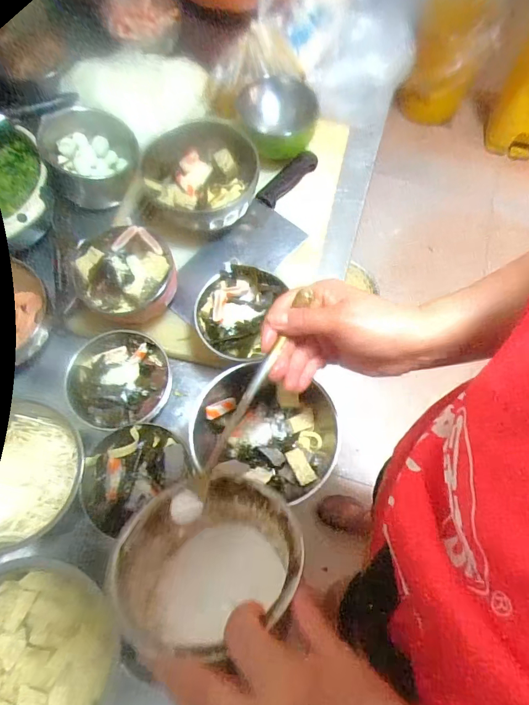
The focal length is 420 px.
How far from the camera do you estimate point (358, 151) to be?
0.699 meters

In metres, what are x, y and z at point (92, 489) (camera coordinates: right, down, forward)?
(-0.185, 0.147, 0.451)

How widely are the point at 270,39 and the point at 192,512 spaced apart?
76.3cm

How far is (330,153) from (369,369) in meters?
0.452

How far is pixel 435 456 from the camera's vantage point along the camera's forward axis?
28.4 centimetres

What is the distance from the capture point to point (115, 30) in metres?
0.725

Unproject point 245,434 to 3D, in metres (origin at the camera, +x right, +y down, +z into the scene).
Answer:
(-0.021, 0.092, 0.466)

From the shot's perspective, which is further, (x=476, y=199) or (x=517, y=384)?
(x=476, y=199)

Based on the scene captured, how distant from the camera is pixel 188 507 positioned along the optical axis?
0.328 metres

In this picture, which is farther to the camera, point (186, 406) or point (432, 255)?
point (432, 255)

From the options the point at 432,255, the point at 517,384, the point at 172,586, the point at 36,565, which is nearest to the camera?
the point at 517,384

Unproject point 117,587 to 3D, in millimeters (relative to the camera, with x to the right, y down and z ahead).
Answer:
(-101, 161, 288)

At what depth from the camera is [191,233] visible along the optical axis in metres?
0.596

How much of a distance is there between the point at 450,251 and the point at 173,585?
168.4cm

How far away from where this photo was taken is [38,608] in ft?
1.411

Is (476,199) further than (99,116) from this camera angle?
Yes

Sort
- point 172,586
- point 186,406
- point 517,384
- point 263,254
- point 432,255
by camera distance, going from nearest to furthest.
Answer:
point 517,384
point 172,586
point 186,406
point 263,254
point 432,255

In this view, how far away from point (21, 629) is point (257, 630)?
12.77 inches

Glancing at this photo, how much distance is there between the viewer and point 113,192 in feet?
2.086

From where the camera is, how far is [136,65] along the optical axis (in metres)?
0.653

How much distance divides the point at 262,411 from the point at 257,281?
16.2 cm

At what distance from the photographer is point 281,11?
2.412ft

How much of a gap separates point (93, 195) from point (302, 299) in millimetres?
440
